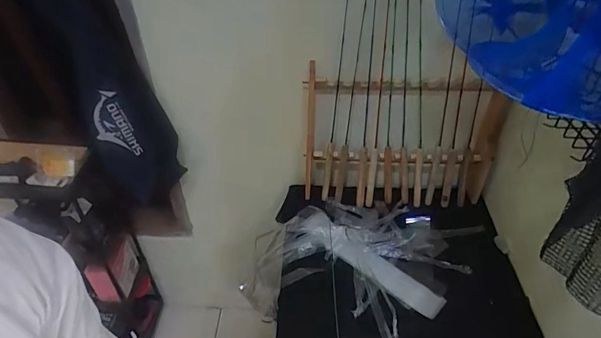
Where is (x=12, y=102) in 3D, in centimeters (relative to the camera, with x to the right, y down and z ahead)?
(-73.4, -16.9, 99.0)

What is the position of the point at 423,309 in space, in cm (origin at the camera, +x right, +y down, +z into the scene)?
(26.2, 30.1, 82.7)

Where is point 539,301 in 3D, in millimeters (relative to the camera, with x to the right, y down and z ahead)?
(493, 275, 802)

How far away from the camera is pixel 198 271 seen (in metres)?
1.363

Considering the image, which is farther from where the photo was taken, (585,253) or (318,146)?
(318,146)

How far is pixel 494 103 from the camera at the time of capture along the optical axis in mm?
962

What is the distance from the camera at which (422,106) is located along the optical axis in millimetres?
1006

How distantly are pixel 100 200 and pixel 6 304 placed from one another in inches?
43.74

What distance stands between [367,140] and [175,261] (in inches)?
30.93

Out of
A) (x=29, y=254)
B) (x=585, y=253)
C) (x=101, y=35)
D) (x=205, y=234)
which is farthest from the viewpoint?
(x=205, y=234)

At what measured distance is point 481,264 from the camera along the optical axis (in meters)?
0.894

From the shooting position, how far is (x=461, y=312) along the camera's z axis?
0.818m

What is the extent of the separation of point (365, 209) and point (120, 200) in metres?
0.766

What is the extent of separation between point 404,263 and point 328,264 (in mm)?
177

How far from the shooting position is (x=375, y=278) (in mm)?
864

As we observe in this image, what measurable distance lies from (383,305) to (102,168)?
0.870 meters

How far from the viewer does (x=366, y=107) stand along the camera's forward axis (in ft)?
3.364

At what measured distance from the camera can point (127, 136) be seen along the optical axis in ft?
3.004

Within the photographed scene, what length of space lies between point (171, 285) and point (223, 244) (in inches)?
12.60

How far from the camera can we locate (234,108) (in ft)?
1.457

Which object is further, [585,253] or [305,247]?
[305,247]

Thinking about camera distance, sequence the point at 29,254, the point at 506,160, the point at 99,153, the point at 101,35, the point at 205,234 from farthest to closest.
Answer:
the point at 205,234
the point at 99,153
the point at 506,160
the point at 101,35
the point at 29,254

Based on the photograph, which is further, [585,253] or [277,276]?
[277,276]
